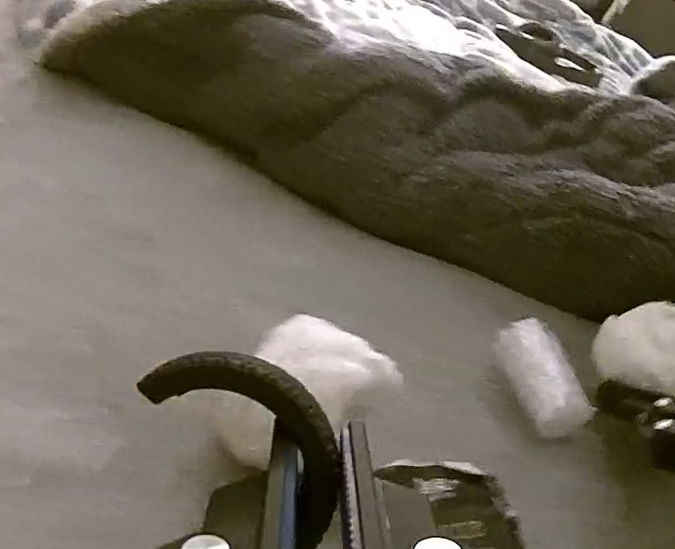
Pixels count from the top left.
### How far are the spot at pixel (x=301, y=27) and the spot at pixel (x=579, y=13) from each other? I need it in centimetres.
The segment joining the spot at pixel (x=301, y=27) and the spot at pixel (x=579, y=13) has a length of 99.3 centimetres.

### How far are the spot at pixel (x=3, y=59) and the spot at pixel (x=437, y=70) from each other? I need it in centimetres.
The segment joining the spot at pixel (x=3, y=59) and the spot at pixel (x=437, y=70) has a length of 39.5 centimetres.

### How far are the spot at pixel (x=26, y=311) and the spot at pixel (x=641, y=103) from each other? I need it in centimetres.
The segment joining the spot at pixel (x=26, y=311) and the spot at pixel (x=641, y=103) has a length of 50.8 centimetres.

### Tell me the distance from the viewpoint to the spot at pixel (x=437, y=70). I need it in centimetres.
The distance from the camera to the spot at pixel (x=437, y=70) is 41.3 centimetres.

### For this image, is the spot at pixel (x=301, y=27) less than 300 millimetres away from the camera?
No

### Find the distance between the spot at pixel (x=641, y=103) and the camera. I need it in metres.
The spot at pixel (x=641, y=103) appears at a camera distance of 0.469 metres.

